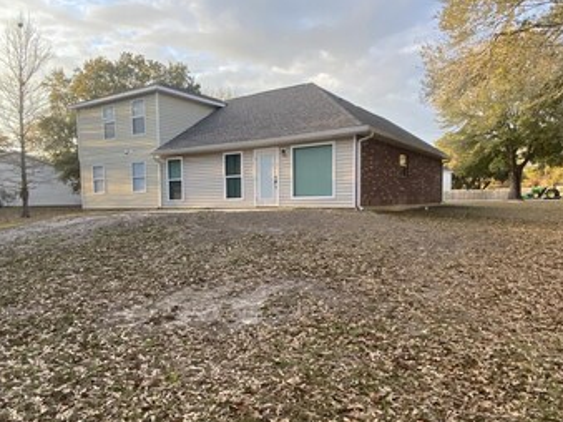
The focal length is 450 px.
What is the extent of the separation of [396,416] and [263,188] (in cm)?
1176

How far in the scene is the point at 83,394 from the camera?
3346 millimetres

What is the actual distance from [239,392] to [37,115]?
20.6m

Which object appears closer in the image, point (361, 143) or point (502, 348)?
point (502, 348)

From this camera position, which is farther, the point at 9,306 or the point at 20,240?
the point at 20,240

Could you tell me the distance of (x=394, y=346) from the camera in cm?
405

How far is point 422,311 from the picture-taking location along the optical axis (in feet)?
16.0

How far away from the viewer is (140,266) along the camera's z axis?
6.60 m

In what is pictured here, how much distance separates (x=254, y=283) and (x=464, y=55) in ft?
29.4

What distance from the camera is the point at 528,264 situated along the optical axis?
6.84 m

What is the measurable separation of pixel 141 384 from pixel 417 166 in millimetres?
16036

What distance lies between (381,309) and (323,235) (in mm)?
3635

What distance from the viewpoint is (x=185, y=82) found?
3082 cm

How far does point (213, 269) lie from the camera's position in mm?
6351

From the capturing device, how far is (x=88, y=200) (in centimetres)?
1937

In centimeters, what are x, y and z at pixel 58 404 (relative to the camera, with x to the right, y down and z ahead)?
(-170, 148, 322)

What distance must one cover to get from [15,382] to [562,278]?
6450 millimetres

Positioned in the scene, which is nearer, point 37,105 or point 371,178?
point 371,178

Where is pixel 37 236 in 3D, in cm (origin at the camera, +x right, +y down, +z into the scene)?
(-518, 56, 910)

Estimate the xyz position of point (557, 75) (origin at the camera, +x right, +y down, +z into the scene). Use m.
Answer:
(6.19, -3.02, 10.79)

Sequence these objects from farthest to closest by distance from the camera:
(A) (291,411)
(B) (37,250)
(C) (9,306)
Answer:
1. (B) (37,250)
2. (C) (9,306)
3. (A) (291,411)

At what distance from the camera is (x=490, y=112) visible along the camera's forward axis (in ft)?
72.1

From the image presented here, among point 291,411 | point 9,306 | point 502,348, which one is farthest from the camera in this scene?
point 9,306
